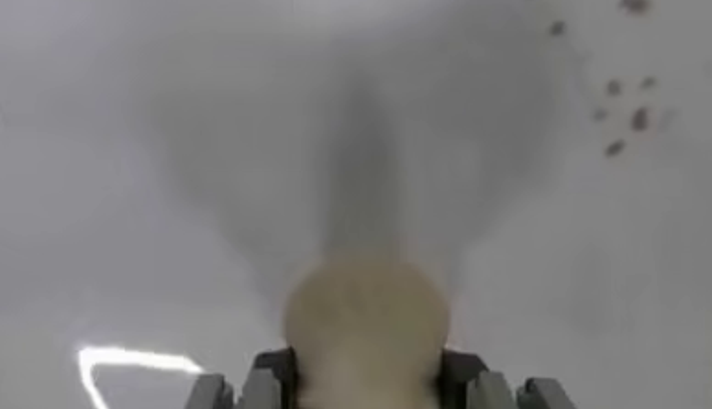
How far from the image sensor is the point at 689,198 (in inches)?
11.70

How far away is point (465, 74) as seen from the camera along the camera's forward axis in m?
0.280

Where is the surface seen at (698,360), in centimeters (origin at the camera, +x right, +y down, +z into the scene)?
(16.9, 7.7, 29.8)

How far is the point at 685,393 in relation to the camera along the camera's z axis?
298 millimetres

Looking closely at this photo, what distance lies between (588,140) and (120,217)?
0.219m

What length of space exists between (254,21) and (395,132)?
0.081 metres

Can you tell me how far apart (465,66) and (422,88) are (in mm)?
22

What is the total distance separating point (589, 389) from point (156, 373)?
0.206 metres

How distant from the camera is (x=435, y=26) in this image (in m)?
0.276

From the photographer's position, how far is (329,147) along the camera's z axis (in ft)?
0.910

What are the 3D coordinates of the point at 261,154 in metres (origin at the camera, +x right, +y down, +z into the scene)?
(-0.043, -0.022, 0.274)

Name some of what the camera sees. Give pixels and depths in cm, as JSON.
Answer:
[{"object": "plate", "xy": [76, 193], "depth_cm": 26.4}]

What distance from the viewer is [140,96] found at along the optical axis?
26.6cm

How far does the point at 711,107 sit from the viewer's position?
0.976ft

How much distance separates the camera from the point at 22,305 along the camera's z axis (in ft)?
0.857
